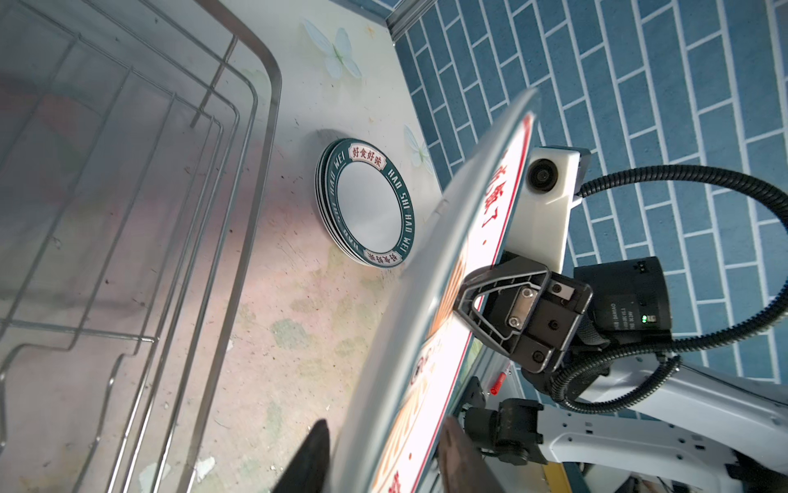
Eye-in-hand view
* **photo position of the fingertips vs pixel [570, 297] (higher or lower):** lower
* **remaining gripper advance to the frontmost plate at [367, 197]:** 34.5 cm
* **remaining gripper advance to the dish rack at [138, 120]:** 21.0 cm
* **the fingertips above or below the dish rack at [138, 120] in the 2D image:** below
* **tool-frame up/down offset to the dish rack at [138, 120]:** 8.9 cm up
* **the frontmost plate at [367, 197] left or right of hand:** left
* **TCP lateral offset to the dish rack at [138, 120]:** 20.9 cm left
